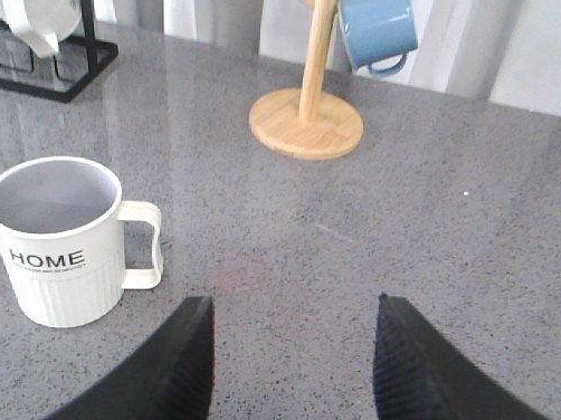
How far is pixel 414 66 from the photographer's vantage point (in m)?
0.72

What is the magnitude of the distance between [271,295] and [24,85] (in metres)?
0.38

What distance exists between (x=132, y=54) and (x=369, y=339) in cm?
48.8

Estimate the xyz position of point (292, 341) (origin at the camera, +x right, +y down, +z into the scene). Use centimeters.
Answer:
(0.9, 9.9, 41.7)

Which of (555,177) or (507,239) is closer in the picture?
(507,239)

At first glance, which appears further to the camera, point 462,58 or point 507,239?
point 462,58

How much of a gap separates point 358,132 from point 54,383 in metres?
0.40

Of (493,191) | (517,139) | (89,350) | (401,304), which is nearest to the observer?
(401,304)

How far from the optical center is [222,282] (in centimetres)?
45.3

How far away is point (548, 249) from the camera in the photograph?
1.721ft

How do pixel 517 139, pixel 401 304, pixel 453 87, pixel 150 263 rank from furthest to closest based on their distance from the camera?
pixel 453 87
pixel 517 139
pixel 150 263
pixel 401 304

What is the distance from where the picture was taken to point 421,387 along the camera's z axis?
0.08 meters

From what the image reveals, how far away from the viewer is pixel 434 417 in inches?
3.03

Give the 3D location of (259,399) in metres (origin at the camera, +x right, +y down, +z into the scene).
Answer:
(-0.014, 0.129, 0.379)

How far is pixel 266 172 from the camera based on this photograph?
567 mm

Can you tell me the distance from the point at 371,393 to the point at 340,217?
18.5 centimetres

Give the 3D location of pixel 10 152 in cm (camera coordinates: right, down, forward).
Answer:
(-26.0, -5.6, 54.0)

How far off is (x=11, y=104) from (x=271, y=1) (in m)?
0.34

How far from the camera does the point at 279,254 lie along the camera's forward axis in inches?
19.02

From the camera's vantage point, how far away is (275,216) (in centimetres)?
52.0

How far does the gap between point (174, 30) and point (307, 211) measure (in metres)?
0.39

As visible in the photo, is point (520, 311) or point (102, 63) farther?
point (102, 63)

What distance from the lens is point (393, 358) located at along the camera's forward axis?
99mm
